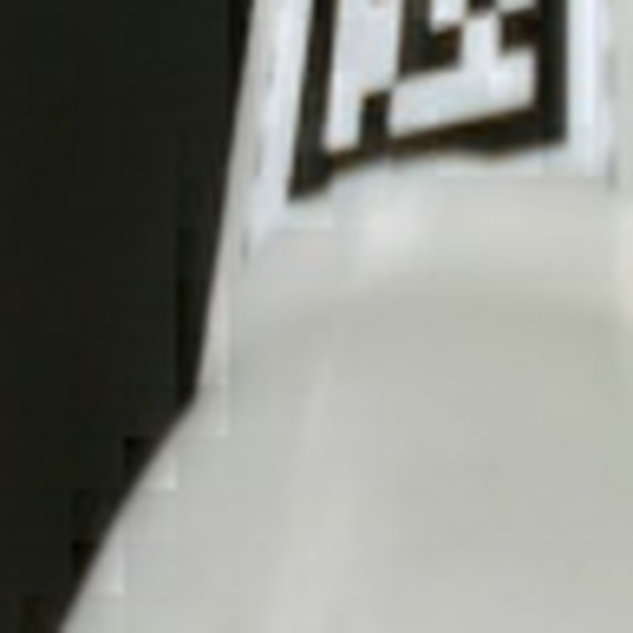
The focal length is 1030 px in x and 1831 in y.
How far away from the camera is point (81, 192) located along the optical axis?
0.640 feet

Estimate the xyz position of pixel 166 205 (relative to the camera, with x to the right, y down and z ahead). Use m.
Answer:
(-0.028, -0.012, 0.195)

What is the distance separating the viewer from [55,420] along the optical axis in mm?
186

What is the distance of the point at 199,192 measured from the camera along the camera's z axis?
0.644 feet

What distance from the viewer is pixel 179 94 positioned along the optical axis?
0.200 metres

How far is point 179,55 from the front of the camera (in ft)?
0.663

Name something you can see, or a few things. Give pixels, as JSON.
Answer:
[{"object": "round necked bulb", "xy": [440, 296]}]

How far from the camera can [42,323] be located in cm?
19.0

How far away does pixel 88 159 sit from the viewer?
0.645 ft

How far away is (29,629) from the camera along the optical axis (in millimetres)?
178

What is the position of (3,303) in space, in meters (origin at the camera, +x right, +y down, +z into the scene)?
(-0.056, -0.002, 0.190)
